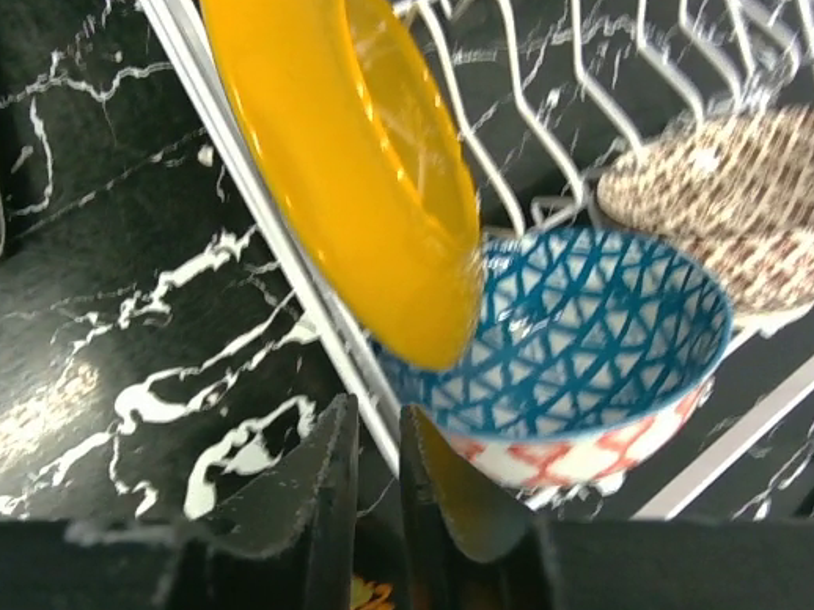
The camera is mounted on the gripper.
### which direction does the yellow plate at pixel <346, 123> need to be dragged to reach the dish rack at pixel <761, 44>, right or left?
right

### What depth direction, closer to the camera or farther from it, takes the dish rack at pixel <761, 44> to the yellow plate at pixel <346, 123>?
closer

